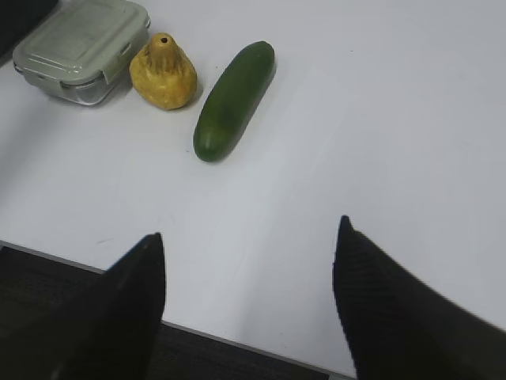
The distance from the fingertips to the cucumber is 12.1 inches.
